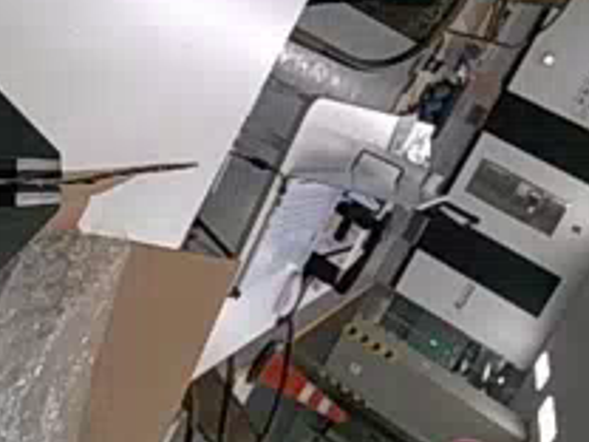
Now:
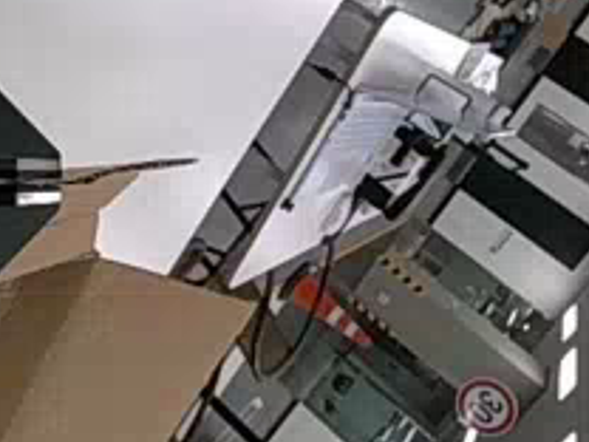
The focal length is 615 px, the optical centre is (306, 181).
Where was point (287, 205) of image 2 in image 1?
[235, 293]
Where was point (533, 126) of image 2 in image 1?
[481, 179]
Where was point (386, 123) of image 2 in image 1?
[323, 202]
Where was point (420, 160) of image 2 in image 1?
[362, 233]
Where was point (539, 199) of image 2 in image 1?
[495, 251]
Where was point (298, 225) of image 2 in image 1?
[252, 309]
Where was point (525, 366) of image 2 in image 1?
[504, 421]
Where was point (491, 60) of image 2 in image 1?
[422, 129]
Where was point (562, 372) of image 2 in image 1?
[541, 423]
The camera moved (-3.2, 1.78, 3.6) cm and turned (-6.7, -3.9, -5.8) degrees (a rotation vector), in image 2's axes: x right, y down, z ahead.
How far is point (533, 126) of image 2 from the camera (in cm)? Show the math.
In image 1: (481, 179)
Lens distortion: small
Corrected for the turn = (481, 179) rotated by (6.7, 3.9, 5.8) degrees = (531, 126)
Shift in x = 531 − 533 = -2 px, too small to triangulate
Depth by eye ≈ 941.5 cm
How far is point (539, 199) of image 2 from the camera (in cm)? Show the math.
In image 1: (495, 251)
Lens distortion: small
Corrected for the turn = (495, 251) rotated by (6.7, 3.9, 5.8) degrees = (535, 201)
Shift in x = 535 − 539 = -4 px, too small to triangulate
Depth by eye ≈ 944.0 cm
